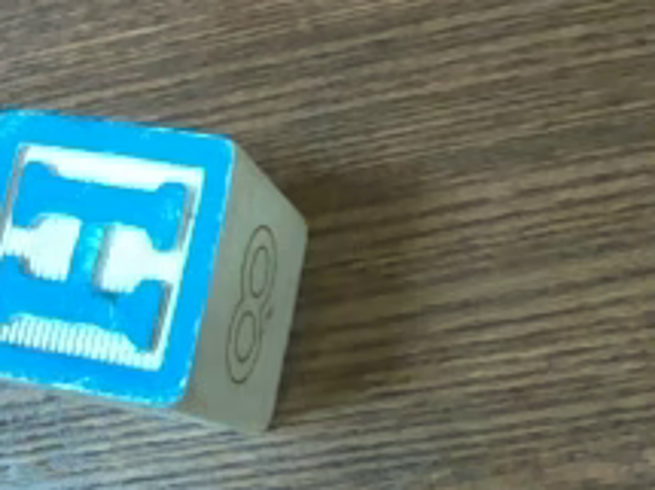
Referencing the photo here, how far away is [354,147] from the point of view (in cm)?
14.3

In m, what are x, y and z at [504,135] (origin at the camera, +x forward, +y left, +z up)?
(0.138, -0.025, 0.015)

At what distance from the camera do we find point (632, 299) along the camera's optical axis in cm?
12.7

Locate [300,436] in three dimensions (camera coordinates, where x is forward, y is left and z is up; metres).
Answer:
(0.133, 0.003, -0.026)

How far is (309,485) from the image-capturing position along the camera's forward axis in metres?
0.131

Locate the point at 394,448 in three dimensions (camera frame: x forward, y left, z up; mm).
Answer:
(130, -9, -27)

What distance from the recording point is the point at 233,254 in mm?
115

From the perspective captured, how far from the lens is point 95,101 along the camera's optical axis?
0.512ft

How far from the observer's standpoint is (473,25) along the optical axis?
0.473 feet

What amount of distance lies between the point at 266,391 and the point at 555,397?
0.038 meters

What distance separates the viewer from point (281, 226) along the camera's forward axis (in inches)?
5.06

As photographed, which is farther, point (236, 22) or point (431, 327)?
point (236, 22)

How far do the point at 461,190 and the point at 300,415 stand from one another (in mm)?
38

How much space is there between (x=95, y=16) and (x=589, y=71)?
7.6cm

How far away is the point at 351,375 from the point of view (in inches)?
5.28

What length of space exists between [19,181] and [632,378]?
7.8 centimetres

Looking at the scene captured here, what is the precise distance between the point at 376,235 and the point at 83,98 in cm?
5.1

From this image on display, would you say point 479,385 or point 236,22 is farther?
point 236,22

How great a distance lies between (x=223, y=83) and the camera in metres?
0.152
